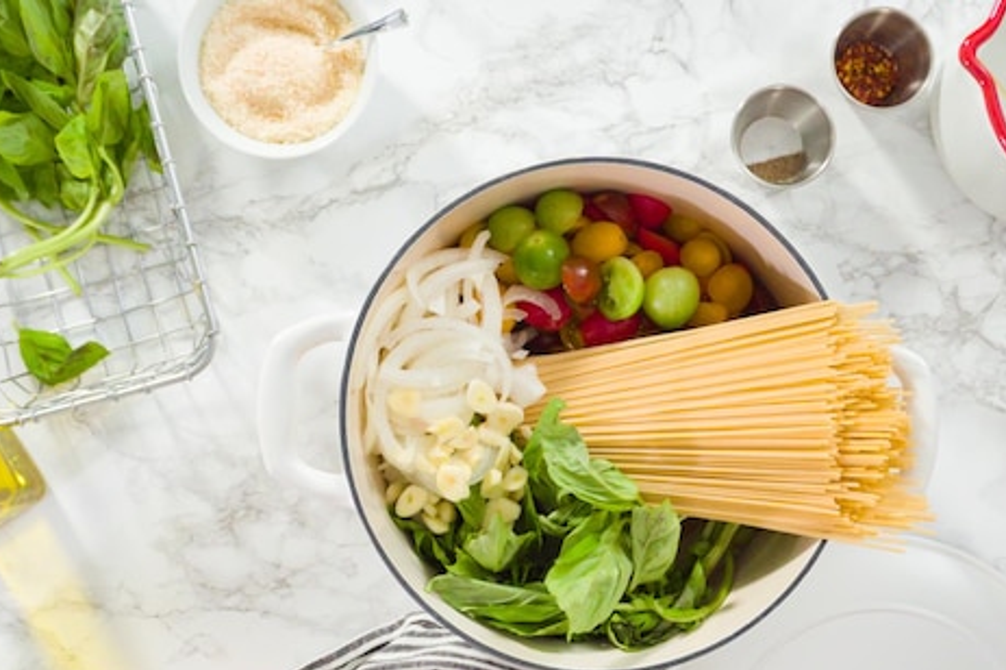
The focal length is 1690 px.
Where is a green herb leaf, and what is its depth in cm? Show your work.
Pixel: (500, 603)
Endpoints: (426, 584), (563, 621)
Apparent size = sqrt((563 - 426)^2 + (621 - 584)^2) = 142 px
Actual size ≈ 7.4 cm
Depth = focal length * actual size / apparent size = 1690 * 7.4 / 142 = 88.1 cm
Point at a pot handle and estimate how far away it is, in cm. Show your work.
Pixel: (283, 405)
Endpoints: (292, 484), (300, 323)
Apparent size = sqrt((300 - 292)^2 + (484 - 323)^2) = 161 px
Actual size ≈ 8.4 cm
Depth = focal length * actual size / apparent size = 1690 * 8.4 / 161 = 88.2 cm
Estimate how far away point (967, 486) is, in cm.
105.1
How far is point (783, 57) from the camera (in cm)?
104.5
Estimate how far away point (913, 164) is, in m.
1.05
